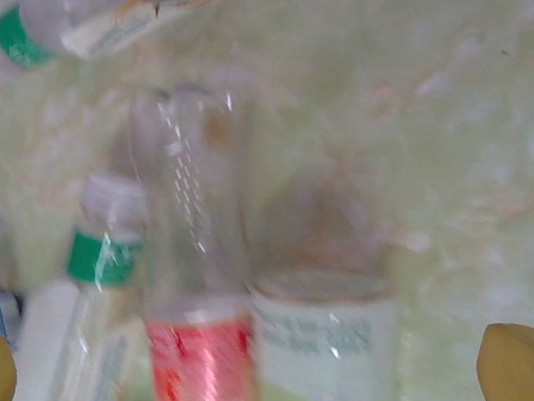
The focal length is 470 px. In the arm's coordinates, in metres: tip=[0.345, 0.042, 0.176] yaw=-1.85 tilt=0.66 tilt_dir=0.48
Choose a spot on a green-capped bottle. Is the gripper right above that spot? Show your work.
Green-capped bottle: pixel (103, 255)
Going straight down, the gripper lands at: (396, 248)
Error right in the picture: about -0.150 m
Error up in the picture: about -0.003 m
Picture right, in the arm's axes = (cos(yaw), sin(yaw)) = (cos(-1.85), sin(-1.85)) = (-0.276, -0.961)
Picture up, in the arm's axes = (-sin(yaw), cos(yaw)) = (0.961, -0.276)
Move = error right * picture right + error up * picture up = -0.150 * (-0.276, -0.961) + (-0.003) * (0.961, -0.276) = (0.039, 0.145) m
Goal = tip + move = (0.345, 0.042) + (0.039, 0.145) = (0.384, 0.187) m
Length of the move = sqrt(0.039^2 + 0.145^2) = 0.150 m
Lined up (within 0.02 m)? 0.150 >= 0.02, so no
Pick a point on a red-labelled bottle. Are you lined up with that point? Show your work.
Red-labelled bottle: pixel (197, 348)
Going straight down, the gripper lands at: (396, 248)
Error right in the picture: about -0.081 m
Error up in the picture: about -0.042 m
Picture right, in the arm's axes = (cos(yaw), sin(yaw)) = (cos(-1.85), sin(-1.85)) = (-0.276, -0.961)
Picture up, in the arm's axes = (-sin(yaw), cos(yaw)) = (0.961, -0.276)
Move = error right * picture right + error up * picture up = -0.081 * (-0.276, -0.961) + (-0.042) * (0.961, -0.276) = (-0.018, 0.089) m
Goal = tip + move = (0.345, 0.042) + (-0.018, 0.089) = (0.327, 0.131) m
Length of the move = sqrt((-0.018)^2 + 0.089^2) = 0.091 m
Lined up (within 0.02 m)? 0.091 >= 0.02, so no
